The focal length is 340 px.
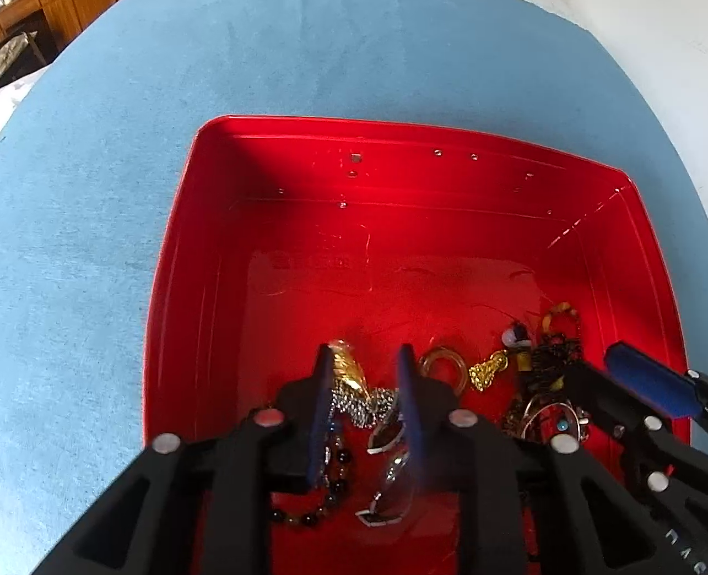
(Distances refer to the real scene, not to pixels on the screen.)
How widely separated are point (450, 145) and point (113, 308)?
201 mm

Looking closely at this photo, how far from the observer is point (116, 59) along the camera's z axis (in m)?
0.23

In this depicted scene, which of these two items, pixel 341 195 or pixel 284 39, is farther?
pixel 284 39

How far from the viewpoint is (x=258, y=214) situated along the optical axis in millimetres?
183

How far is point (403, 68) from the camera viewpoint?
0.25m

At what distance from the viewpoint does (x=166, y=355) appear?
0.10 metres

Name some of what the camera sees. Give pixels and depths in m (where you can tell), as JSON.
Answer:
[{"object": "dark bead bracelet", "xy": [333, 479]}, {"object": "blue cloth", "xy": [87, 186], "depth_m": 0.178}, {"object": "silver chain", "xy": [363, 405]}, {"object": "white wall", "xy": [666, 22]}, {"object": "brown ring", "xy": [441, 361]}, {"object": "red tray", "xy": [187, 264], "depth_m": 0.121}]

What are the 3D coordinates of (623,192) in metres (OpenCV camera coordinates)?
(0.168, -0.058, 0.155)

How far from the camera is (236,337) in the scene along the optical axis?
16.0cm

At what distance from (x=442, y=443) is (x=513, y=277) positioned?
0.15 meters

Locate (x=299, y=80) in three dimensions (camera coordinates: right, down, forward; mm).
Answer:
(-45, -164, 230)

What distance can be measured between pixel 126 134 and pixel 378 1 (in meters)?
0.33

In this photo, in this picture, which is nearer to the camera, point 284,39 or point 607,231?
point 607,231

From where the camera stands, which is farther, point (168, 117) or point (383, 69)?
point (383, 69)

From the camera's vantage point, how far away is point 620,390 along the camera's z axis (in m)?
0.09

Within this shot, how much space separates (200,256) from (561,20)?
80.9cm

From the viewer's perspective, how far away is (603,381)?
0.10 m

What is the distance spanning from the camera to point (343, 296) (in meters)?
0.18
